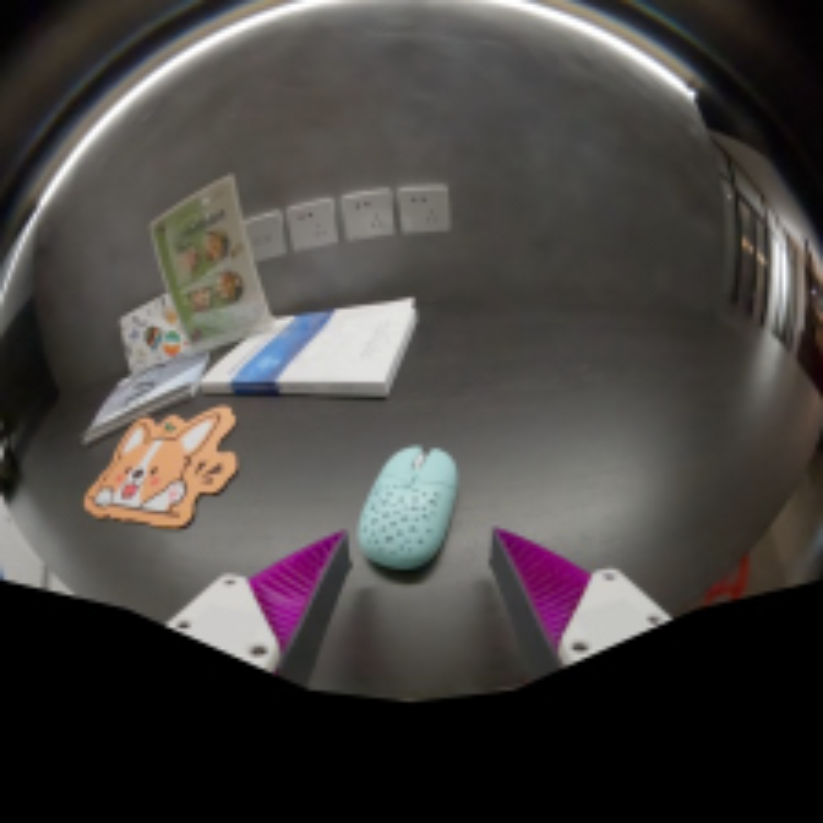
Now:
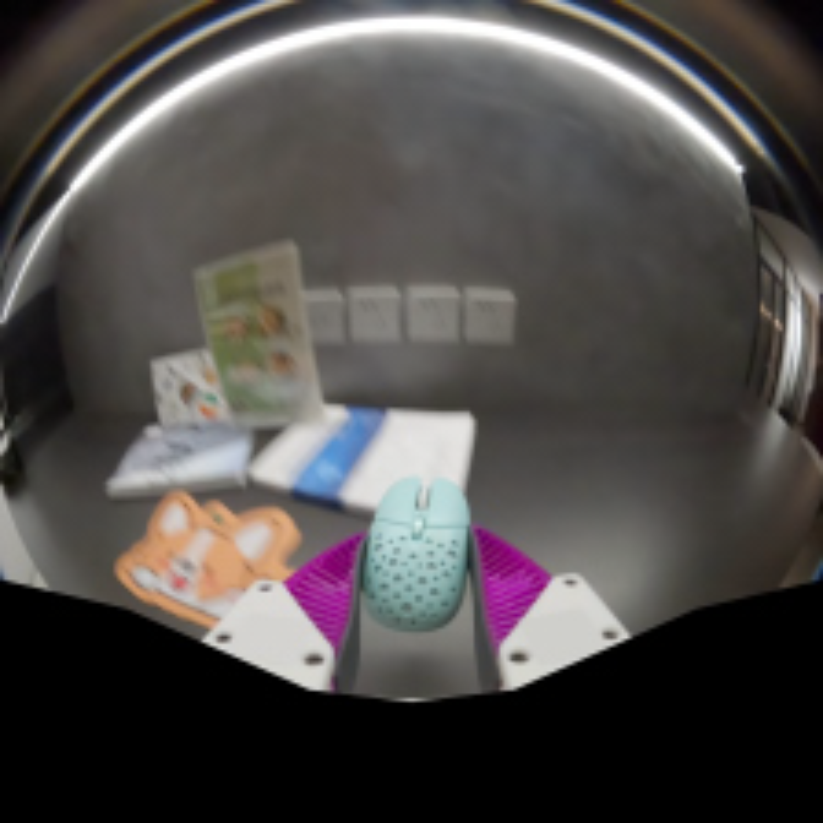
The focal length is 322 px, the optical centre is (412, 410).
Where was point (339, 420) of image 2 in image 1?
[286, 325]
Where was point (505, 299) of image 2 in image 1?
[437, 190]
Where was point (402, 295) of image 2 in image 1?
[335, 200]
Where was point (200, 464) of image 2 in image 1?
[160, 390]
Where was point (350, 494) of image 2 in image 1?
[288, 377]
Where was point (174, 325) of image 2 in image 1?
[137, 280]
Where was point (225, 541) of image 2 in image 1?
[172, 443]
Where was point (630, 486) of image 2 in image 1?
[594, 354]
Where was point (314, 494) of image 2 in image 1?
[252, 383]
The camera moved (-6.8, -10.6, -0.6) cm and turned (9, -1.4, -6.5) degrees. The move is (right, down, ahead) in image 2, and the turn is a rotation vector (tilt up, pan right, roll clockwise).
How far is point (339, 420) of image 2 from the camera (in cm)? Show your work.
Same point in image 1: (286, 325)
Lens distortion: too large to triangulate
Estimated depth ~ 54.9 cm
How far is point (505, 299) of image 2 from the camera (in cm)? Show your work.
Same point in image 1: (437, 190)
Lens distortion: too large to triangulate
Estimated depth ~ 52.6 cm
